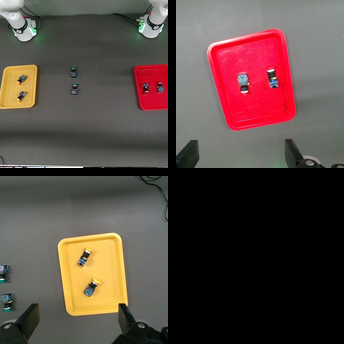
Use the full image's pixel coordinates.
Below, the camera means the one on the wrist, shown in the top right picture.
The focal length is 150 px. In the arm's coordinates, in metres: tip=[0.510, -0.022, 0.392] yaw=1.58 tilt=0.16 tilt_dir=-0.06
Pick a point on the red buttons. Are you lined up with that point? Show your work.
Red buttons: pixel (243, 83)
Spot straight below the gripper: (249, 83)
Offset right in the picture ≈ -0.022 m
Offset up in the picture ≈ 0.005 m
Picture right, in the arm's axes = (cos(yaw), sin(yaw)) = (cos(1.58), sin(1.58)) = (-0.009, 1.000)
Picture up, in the arm's axes = (-sin(yaw), cos(yaw)) = (-1.000, -0.009)
Move = offset right * picture right + offset up * picture up = -0.022 * (-0.009, 1.000) + 0.005 * (-1.000, -0.009) = (-0.005, -0.022) m
Goal = tip + move = (0.510, -0.022) + (-0.005, -0.022) = (0.505, -0.044) m
Distance to move = sqrt((-0.005)^2 + (-0.022)^2) = 0.023 m
Lined up (within 0.02 m)? 0.023 >= 0.02, so no
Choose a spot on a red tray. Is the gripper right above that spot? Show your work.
Red tray: pixel (254, 111)
Spot straight below the gripper: (249, 83)
Offset right in the picture ≈ 0.015 m
Offset up in the picture ≈ -0.112 m
Picture right, in the arm's axes = (cos(yaw), sin(yaw)) = (cos(1.58), sin(1.58)) = (-0.009, 1.000)
Picture up, in the arm's axes = (-sin(yaw), cos(yaw)) = (-1.000, -0.009)
Move = offset right * picture right + offset up * picture up = 0.015 * (-0.009, 1.000) + (-0.112) * (-1.000, -0.009) = (0.112, 0.016) m
Goal = tip + move = (0.510, -0.022) + (0.112, 0.016) = (0.622, -0.006) m
Distance to move = sqrt(0.112^2 + 0.016^2) = 0.113 m
Lined up (within 0.02 m)? 0.113 >= 0.02, so no
